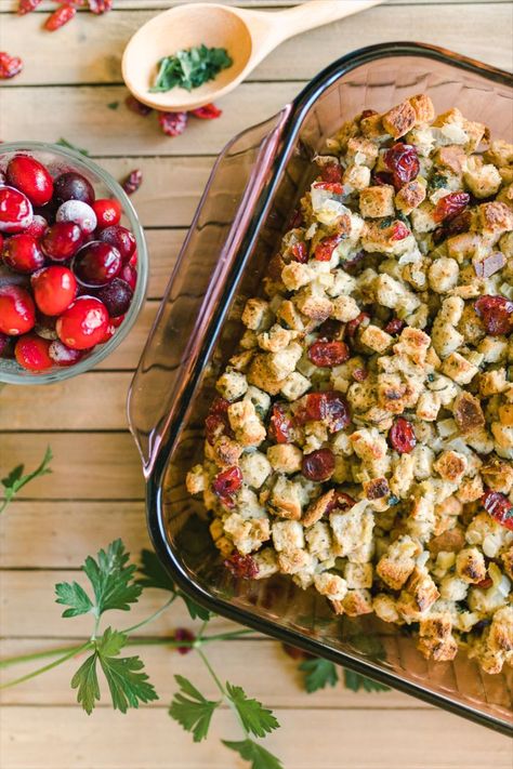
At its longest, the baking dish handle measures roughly 17 centimeters.
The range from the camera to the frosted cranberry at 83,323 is 48 centimeters.
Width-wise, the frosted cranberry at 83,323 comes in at 2 centimeters.
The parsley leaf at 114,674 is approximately 4 centimeters in width.
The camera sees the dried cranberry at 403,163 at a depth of 47 centimeters.
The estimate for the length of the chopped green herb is 4 centimeters.
